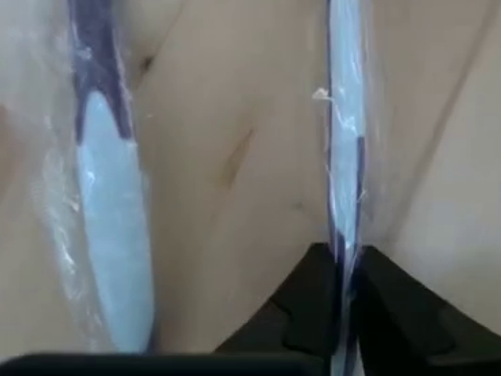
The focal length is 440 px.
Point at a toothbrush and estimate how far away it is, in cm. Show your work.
Location: (109, 175)
Edges: (78, 150), (135, 143)
Apparent span = √((135 - 78)² + (150 - 143)²) = 57 px
Actual span ≈ 1.3 cm
Depth = focal length · actual span / apparent span = 440 · 1.3 / 57 = 10.0 cm
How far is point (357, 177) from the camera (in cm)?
10.0
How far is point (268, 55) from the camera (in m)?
0.100
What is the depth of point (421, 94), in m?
0.100
